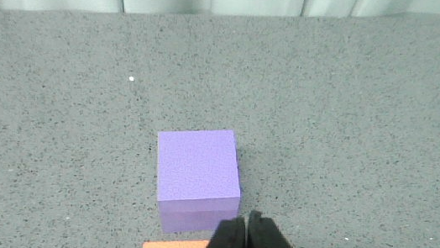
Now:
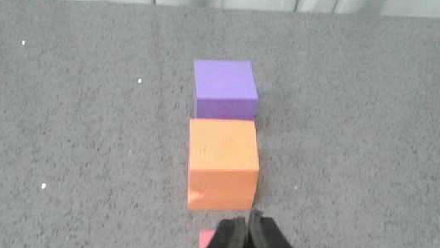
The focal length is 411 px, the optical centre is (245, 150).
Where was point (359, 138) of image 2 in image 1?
[377, 216]
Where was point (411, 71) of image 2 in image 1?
out of view
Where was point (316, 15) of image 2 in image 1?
[328, 21]
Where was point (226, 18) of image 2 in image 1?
[213, 29]
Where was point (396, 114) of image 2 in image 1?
[426, 176]
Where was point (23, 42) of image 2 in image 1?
out of view
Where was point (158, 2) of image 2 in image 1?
[127, 10]
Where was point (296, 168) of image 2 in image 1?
out of view
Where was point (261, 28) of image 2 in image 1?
[257, 44]
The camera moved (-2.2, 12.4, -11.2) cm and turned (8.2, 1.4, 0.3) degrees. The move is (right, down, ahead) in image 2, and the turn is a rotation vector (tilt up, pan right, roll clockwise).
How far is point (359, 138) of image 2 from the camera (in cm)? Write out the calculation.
Same point in image 1: (377, 216)
Lens distortion: small
Without the rotation = (377, 216) rotated by (-8.2, -1.4, -0.3) degrees = (371, 277)
Parallax in y = 277 − 138 = 139 px
Pixels from centre = 277 − 150 = 127 px
Depth = (focal length × move down − pixels from centre × move ahead) / parallax = (411 × 12.4 − 127 × (-11.2)) / 139 = (5096.4 − (-1422.4)) / 139 = 6518.8 / 139 = 46.9 cm
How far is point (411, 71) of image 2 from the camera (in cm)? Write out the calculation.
Same point in image 1: out of view, so can't triangulate
Depth by eye ≈ 56.9 cm
